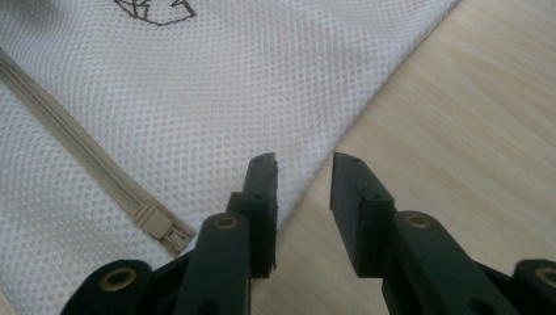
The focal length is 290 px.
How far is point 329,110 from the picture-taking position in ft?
0.483

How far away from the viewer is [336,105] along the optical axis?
14.8 centimetres

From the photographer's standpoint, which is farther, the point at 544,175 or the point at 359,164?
the point at 544,175

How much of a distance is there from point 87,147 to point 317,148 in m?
0.117

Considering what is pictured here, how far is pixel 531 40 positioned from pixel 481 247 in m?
0.123

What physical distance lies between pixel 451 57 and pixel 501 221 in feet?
0.297

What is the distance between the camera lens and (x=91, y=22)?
17.1cm

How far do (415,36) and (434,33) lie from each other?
0.016 m

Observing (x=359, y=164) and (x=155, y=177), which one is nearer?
(x=359, y=164)

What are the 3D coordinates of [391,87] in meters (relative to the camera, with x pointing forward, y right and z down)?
(0.155, 0.062, -0.038)

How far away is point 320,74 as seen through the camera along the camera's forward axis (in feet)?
0.505

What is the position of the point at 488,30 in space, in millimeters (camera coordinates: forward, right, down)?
(163, 122, -73)

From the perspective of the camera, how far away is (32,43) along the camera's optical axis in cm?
16.9

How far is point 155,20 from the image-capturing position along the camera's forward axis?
17.5cm

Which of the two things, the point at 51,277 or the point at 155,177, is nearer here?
the point at 51,277

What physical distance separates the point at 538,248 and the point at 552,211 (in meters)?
0.019

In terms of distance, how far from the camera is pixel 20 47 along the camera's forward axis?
0.554 feet

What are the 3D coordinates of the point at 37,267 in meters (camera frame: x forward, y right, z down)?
(0.113, -0.096, 0.044)

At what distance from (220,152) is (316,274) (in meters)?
0.072

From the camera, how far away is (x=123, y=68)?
16.1 centimetres

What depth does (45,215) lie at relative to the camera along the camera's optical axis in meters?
0.132
